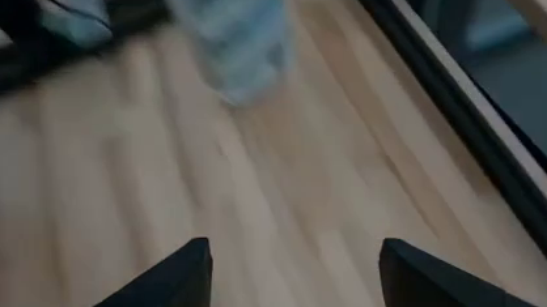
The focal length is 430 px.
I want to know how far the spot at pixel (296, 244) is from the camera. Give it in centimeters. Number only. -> 36.3
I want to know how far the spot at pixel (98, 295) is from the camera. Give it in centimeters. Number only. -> 37.2
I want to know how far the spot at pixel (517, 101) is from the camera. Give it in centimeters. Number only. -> 129.8
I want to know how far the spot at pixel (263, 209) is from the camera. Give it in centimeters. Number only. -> 38.5
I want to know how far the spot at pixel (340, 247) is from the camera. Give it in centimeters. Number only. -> 35.6
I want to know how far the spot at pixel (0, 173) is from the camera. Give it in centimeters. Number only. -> 46.4
